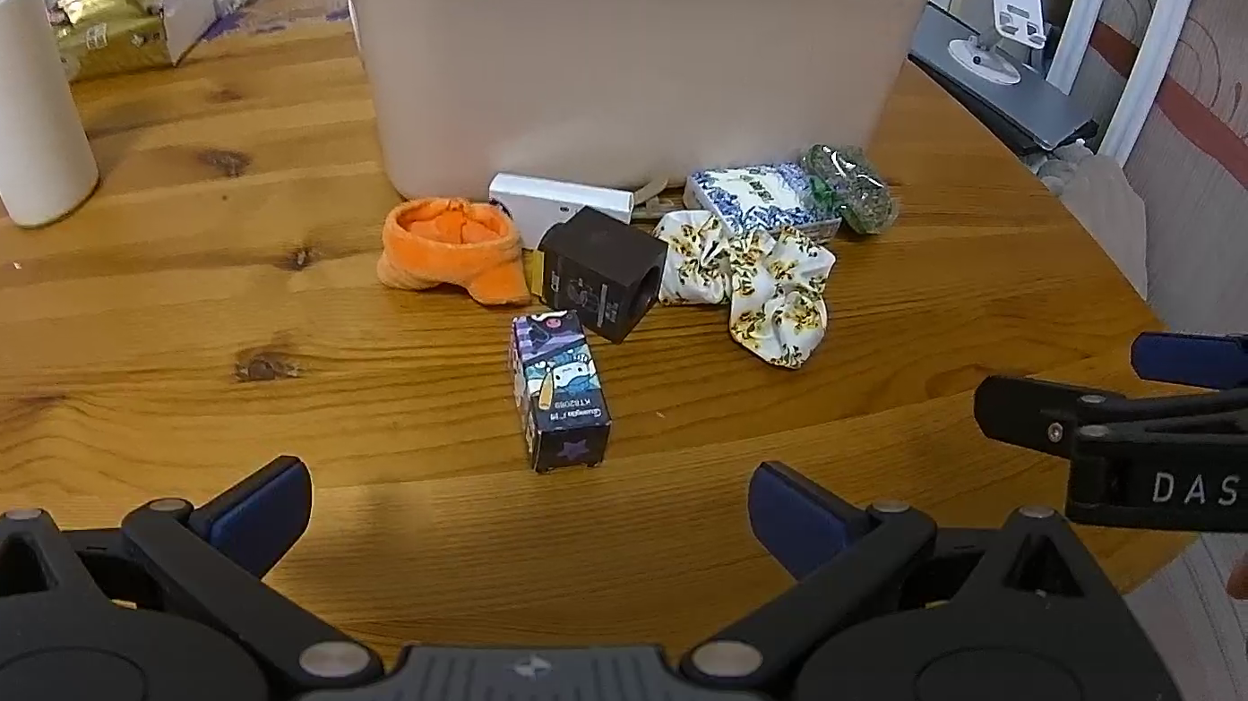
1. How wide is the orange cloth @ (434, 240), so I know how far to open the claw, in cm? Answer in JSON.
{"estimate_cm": 5.5}
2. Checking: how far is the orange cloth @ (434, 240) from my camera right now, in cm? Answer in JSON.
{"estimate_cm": 25.5}
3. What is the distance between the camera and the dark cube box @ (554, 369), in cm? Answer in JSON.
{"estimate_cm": 21.9}
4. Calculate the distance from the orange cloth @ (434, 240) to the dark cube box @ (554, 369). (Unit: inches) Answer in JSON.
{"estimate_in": 2.9}
